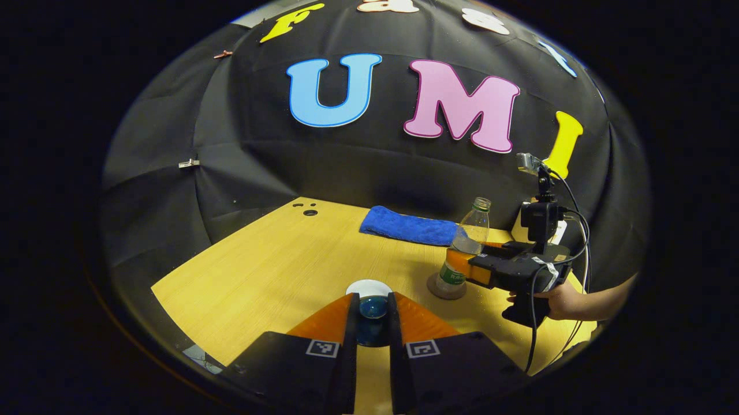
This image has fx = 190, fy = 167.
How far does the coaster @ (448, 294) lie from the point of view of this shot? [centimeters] 33.7 centimeters
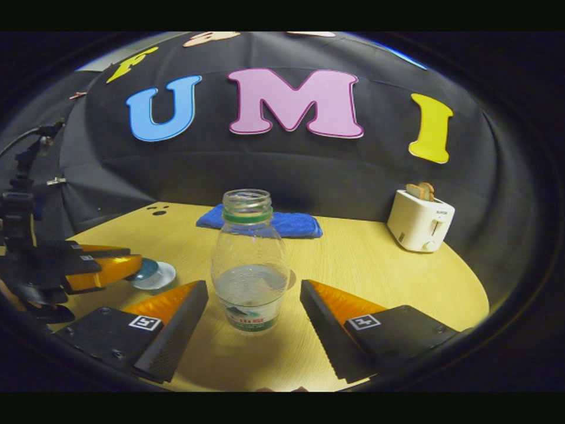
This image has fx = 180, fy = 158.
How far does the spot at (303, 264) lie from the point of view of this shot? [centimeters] 35.6 centimeters
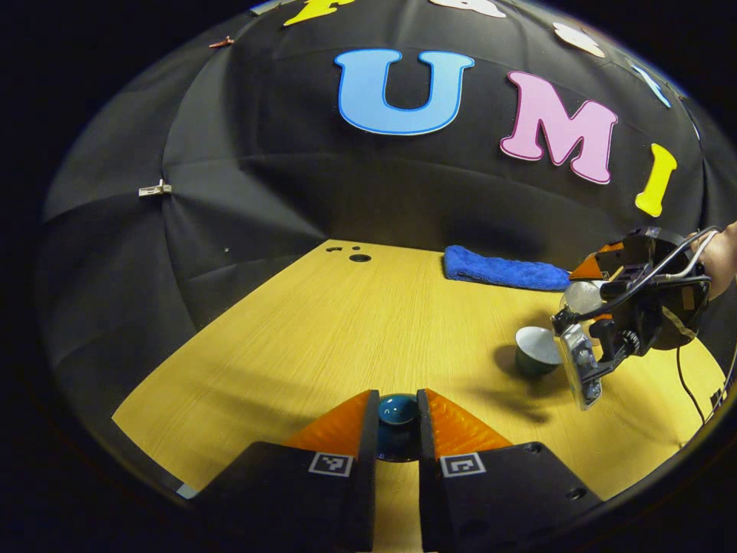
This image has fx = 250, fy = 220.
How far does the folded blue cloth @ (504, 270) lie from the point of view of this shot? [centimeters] 56.9 centimeters
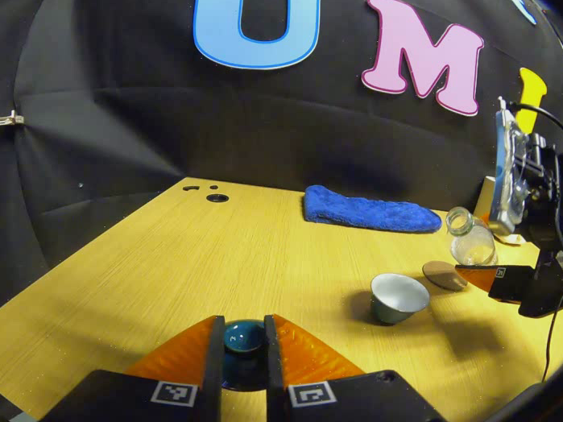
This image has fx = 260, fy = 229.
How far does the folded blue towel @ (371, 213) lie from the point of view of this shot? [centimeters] 62.9 centimeters
